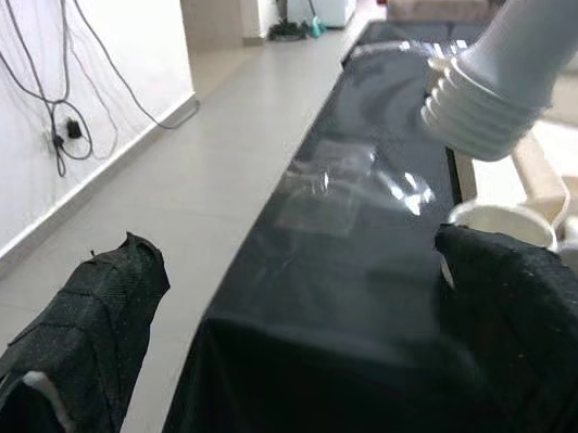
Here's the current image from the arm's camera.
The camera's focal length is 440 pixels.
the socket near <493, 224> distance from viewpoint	20.7 centimeters.
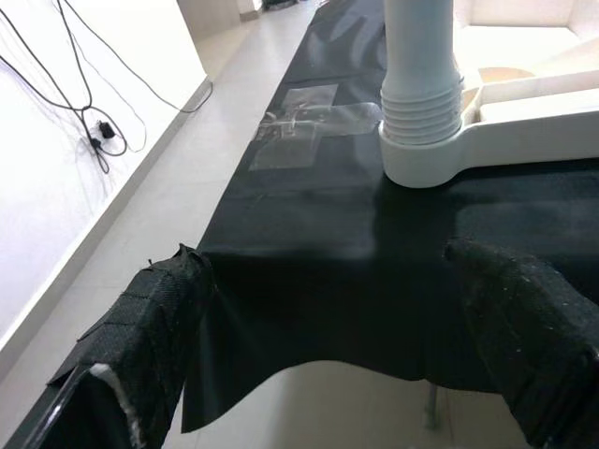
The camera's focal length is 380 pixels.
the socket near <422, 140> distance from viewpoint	21.7 centimeters.
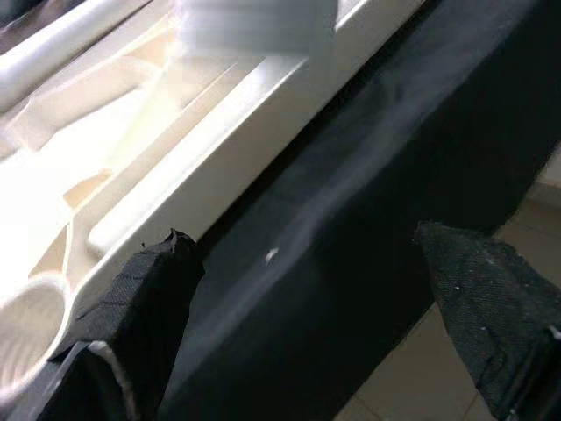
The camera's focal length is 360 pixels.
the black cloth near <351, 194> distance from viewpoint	15.2 centimeters.
